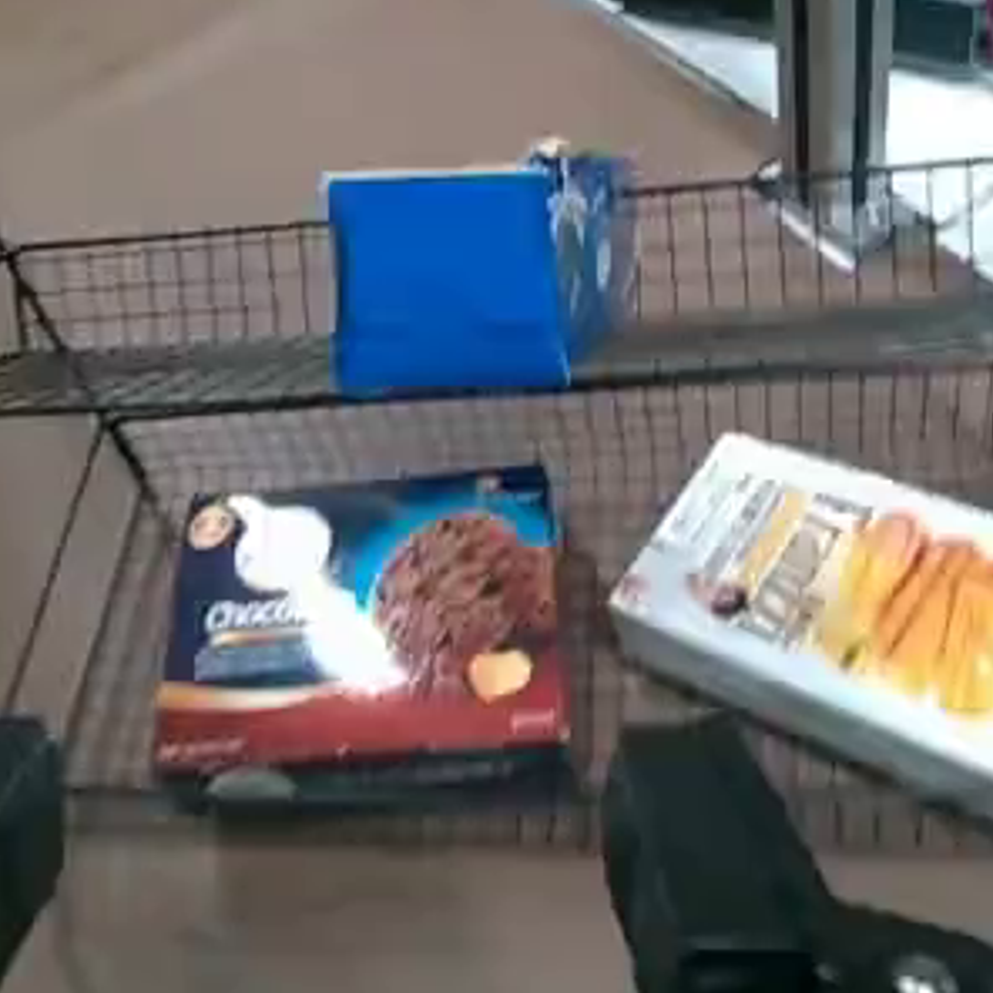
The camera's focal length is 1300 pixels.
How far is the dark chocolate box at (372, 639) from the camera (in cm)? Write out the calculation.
True span ≈ 15.1 cm
Edges: (166, 658), (554, 623)
Span in pixels = sqrt((554 - 166)^2 + (658 - 623)^2) = 390 px
Depth = focal length * true span / span in pixels = 1300 * 15.1 / 390 = 50.3 cm
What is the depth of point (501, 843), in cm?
49.1
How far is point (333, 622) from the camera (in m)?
0.502
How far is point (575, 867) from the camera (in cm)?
47.9
